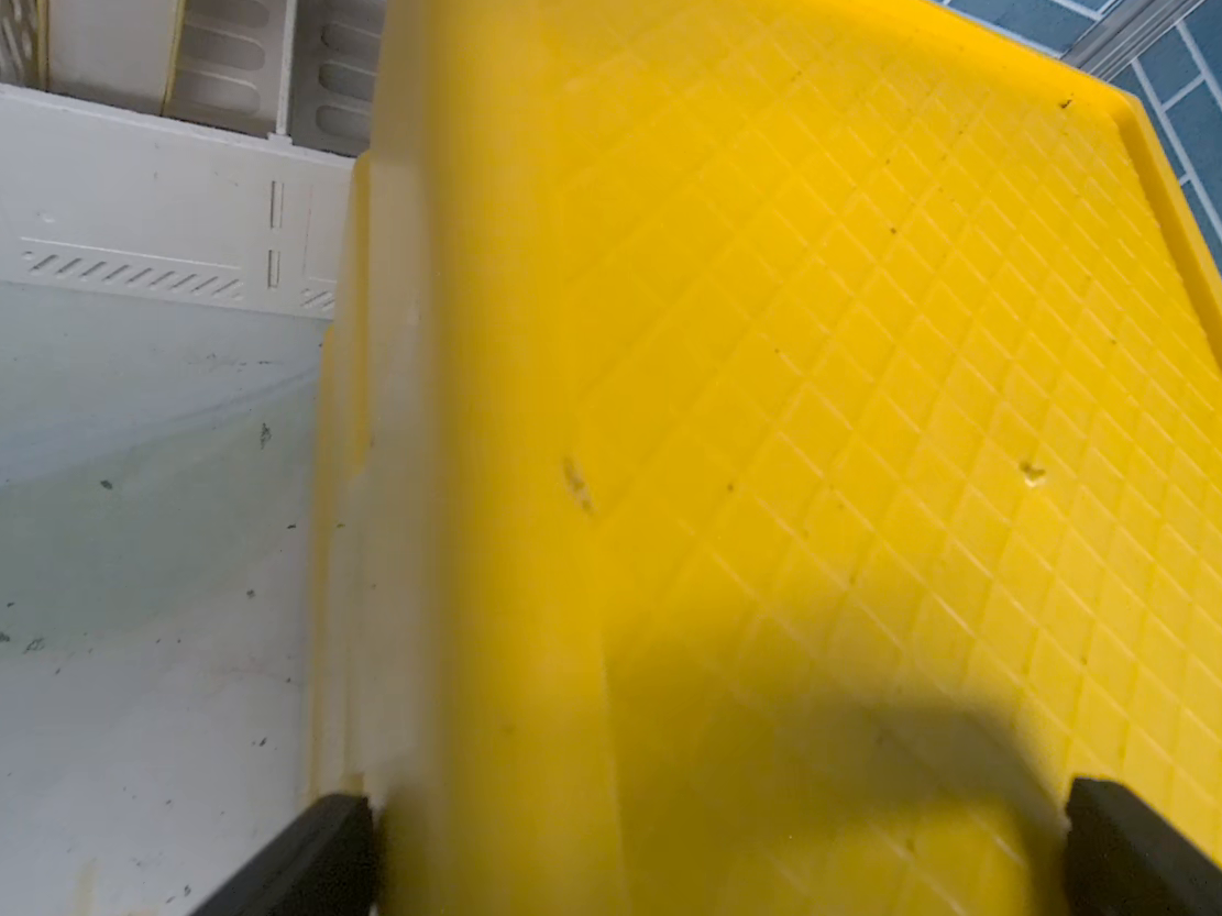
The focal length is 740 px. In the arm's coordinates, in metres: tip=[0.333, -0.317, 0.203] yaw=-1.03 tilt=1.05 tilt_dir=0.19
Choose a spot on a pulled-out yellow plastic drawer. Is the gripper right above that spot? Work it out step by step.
Pulled-out yellow plastic drawer: at (823, 528)
Where the gripper would land: (715, 799)
Offset right in the picture ≈ 0.001 m
Offset up in the picture ≈ 0.027 m
Picture right, in the arm's axes = (cos(yaw), sin(yaw)) = (cos(-1.03), sin(-1.03)) = (0.515, -0.857)
Picture up, in the arm's axes = (-sin(yaw), cos(yaw)) = (0.857, 0.515)
Move = offset right × picture right + offset up × picture up = 0.001 × (0.515, -0.857) + 0.027 × (0.857, 0.515) = (0.024, 0.013) m
New position = tip + move = (0.333, -0.317) + (0.024, 0.013) = (0.357, -0.304) m
Length of the move = √(0.024² + 0.013²) = 0.027 m
Lined up (within 0.02 m)? 0.027 ≥ 0.02, so no
